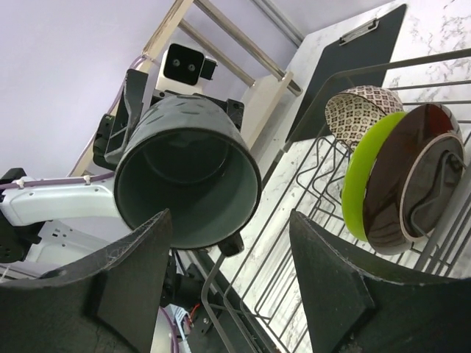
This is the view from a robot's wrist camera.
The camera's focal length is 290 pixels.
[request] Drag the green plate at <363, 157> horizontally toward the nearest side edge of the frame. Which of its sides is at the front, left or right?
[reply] right
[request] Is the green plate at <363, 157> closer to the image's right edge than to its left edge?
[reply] yes
